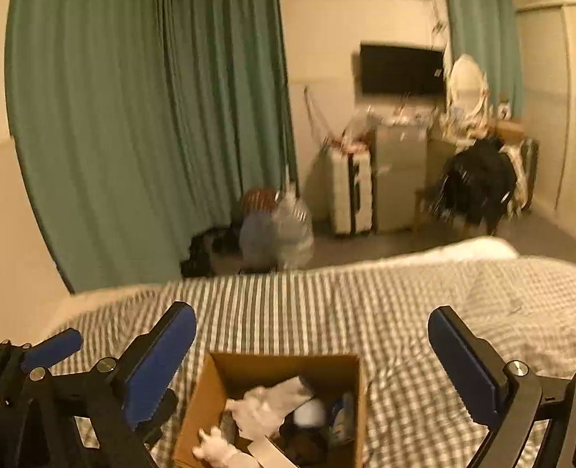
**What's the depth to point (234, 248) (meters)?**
2.238 meters.

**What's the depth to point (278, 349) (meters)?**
0.485 meters.

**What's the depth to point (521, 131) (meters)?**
1.594 meters.

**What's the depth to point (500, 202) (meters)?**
1.095 meters.

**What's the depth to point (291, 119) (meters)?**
2.135 meters.

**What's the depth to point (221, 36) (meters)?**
1.862 meters.

